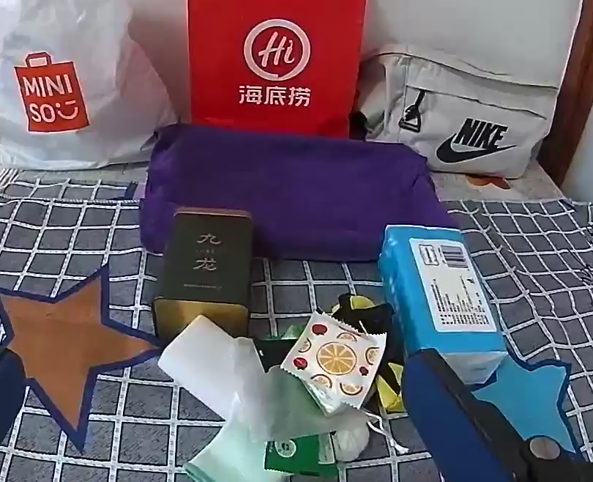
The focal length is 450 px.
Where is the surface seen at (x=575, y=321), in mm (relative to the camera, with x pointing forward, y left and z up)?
(464, -341, -97)

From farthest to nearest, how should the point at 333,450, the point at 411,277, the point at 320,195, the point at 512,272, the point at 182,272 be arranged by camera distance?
the point at 320,195
the point at 512,272
the point at 411,277
the point at 182,272
the point at 333,450

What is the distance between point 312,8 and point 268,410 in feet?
1.51

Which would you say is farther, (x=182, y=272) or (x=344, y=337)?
(x=182, y=272)

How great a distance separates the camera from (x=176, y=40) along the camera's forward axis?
0.62 m

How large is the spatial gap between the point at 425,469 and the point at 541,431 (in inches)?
5.02

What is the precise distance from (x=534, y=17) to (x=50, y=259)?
85.9 centimetres

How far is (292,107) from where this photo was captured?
1.959ft

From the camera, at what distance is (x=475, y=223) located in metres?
0.58

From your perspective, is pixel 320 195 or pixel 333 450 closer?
pixel 333 450

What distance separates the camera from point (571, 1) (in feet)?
2.13

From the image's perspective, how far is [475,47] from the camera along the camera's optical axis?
69.6 cm

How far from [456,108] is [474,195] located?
5.14 inches

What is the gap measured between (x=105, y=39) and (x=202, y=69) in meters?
0.15

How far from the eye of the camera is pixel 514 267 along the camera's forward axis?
516 millimetres

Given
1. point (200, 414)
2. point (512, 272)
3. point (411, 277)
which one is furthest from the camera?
point (512, 272)

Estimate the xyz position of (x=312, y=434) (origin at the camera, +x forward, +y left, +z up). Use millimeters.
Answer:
(301, -16, -137)

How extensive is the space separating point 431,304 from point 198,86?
1.330ft

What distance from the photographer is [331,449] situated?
30.3 cm

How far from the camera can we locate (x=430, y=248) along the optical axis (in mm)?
435

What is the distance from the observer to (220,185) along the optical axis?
0.56 m

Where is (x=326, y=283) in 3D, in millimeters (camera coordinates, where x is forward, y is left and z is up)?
(462, -31, -43)

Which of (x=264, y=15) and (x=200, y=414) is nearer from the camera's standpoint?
(x=200, y=414)
